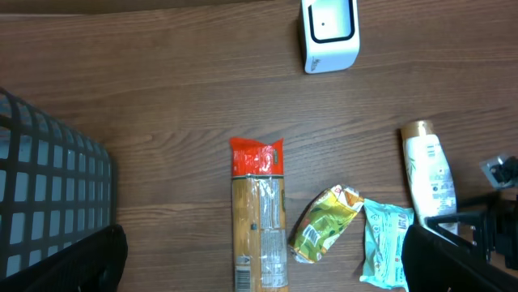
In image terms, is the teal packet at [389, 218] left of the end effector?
No.

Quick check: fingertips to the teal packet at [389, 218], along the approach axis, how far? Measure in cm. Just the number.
25.1

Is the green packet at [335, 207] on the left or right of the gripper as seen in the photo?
right

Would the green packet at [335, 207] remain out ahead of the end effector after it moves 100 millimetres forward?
Yes.

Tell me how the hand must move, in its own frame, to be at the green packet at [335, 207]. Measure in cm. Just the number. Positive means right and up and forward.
11.6, -18.9, 25.2

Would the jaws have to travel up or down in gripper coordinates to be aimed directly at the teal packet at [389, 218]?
down

